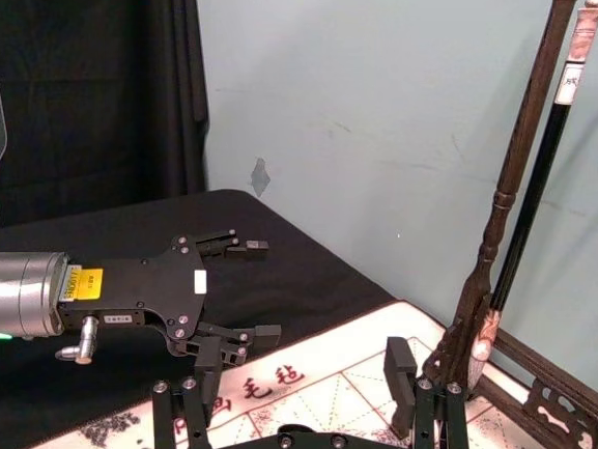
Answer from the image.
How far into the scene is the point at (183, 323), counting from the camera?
10.6 inches
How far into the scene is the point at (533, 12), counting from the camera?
12.8 inches
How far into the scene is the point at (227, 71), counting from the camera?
30.1 inches
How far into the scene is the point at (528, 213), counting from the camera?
9.5 inches
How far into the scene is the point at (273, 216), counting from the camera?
27.5 inches
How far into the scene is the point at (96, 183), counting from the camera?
36.2 inches
